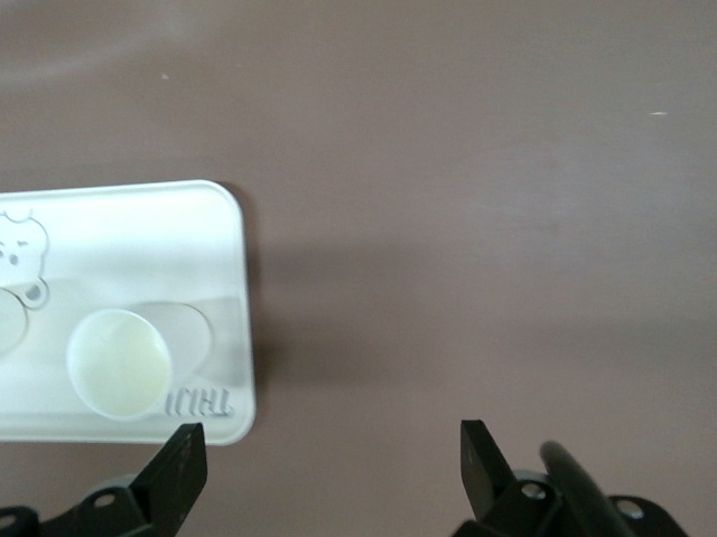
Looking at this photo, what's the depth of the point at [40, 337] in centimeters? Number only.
38.4

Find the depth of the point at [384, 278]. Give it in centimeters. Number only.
34.7

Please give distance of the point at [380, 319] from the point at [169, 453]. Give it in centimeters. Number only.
23.6

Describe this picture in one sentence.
A white tray with a cartoon animal printed on it and a white cup standing on it lies on a plain brownish surface, with black gripper parts showing along the bottom edge.

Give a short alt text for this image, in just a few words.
White cup on a cartoon-print tray

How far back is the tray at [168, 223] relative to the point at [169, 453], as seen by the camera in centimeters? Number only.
23.4

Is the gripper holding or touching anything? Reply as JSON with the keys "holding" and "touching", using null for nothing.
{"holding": null, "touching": null}

